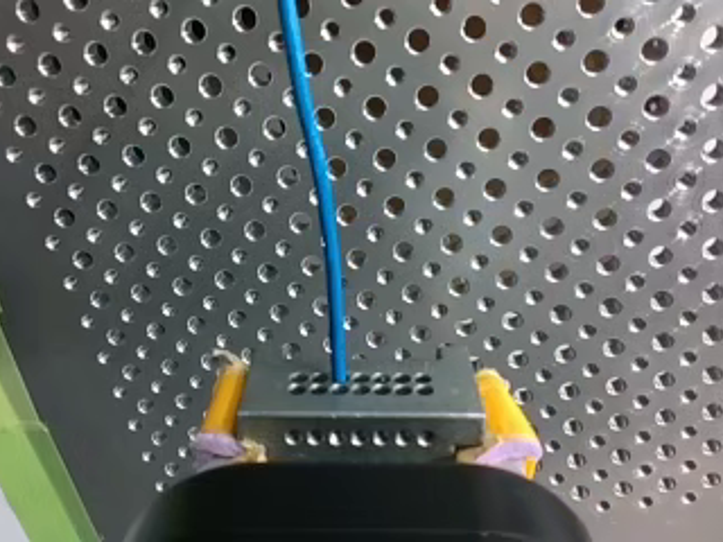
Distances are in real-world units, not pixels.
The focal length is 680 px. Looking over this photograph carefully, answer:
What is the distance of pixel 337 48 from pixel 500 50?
0.194 feet

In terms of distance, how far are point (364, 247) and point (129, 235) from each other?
10.2 centimetres

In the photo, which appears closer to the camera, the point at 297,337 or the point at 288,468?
the point at 288,468

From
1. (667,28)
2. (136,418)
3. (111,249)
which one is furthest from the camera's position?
(136,418)

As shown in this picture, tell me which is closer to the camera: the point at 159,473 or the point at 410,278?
the point at 410,278

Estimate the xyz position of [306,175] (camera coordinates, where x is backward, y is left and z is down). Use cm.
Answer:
(-27.4, 2.2, -3.9)

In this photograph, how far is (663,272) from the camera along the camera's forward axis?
0.912 ft

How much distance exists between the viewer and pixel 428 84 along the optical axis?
0.838ft

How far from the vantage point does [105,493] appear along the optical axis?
36.1 cm

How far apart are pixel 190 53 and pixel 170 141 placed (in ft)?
0.12

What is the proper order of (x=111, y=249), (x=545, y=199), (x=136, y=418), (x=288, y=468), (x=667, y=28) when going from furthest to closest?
(x=136, y=418) → (x=111, y=249) → (x=545, y=199) → (x=667, y=28) → (x=288, y=468)

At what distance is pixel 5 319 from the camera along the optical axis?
1.045 ft

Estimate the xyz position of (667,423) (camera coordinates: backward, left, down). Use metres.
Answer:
(-0.309, -0.139, 0.069)

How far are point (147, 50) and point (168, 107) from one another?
2.1 cm

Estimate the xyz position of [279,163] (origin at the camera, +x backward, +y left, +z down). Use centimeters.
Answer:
(-27.3, 3.3, -4.3)

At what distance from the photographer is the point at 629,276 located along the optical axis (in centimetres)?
28.0

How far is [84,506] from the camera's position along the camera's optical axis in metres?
0.37

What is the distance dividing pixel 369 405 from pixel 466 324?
0.19m

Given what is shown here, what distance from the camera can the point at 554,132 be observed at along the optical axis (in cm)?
25.8

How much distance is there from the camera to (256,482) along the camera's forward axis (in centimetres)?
8.1

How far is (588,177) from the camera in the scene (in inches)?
10.40

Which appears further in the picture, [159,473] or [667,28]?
[159,473]

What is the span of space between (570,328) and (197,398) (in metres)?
0.18
